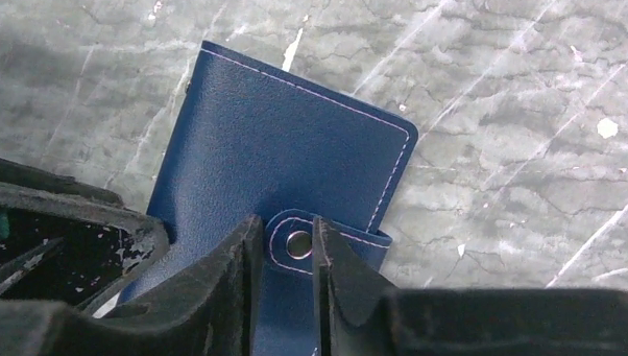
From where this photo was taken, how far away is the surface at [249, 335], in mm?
128 mm, roughly.
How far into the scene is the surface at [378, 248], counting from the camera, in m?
The depth is 0.163 m.
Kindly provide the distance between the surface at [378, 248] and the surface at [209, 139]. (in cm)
About 7.1 cm apart.
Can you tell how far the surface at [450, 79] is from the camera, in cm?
Close to 16.0 cm.
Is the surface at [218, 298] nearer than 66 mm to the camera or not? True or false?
false
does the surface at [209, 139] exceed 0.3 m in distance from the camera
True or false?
false
